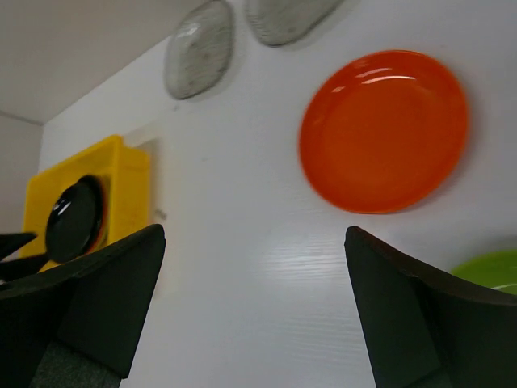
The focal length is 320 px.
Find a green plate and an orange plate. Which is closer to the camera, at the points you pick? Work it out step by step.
Green plate: pixel (493, 270), depth ~ 22.0 cm
Orange plate: pixel (383, 133), depth ~ 29.0 cm
Compare the depths: 22.0 < 29.0
Closer: green plate
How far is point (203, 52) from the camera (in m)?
0.472
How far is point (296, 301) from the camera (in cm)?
31.9
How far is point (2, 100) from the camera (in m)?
0.722
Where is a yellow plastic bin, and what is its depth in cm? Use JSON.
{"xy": [121, 166], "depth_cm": 47.0}
